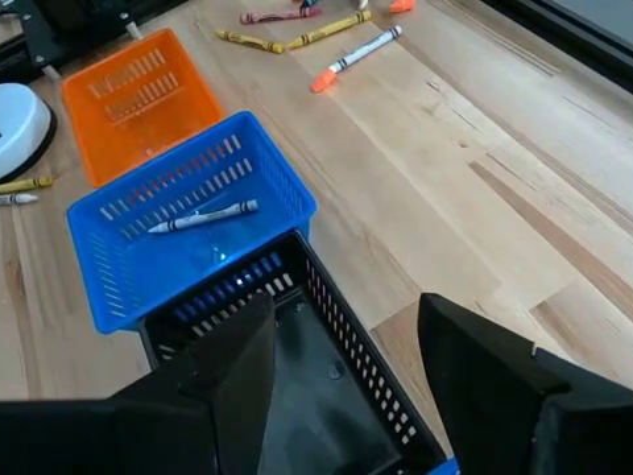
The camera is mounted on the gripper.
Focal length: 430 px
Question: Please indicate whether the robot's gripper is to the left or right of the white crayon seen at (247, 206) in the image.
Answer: right

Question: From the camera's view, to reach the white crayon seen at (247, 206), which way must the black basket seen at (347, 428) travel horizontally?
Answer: left

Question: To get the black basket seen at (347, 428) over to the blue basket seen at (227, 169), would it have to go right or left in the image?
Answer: left

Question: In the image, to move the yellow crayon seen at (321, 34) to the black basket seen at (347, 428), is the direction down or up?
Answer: down

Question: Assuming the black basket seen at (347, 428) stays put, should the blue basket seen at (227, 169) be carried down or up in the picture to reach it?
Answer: down

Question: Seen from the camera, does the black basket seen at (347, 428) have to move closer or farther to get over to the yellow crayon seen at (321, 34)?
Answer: farther

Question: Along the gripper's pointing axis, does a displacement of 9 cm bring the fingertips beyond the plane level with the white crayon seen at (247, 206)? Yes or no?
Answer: no

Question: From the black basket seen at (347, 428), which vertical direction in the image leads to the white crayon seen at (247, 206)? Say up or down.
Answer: up

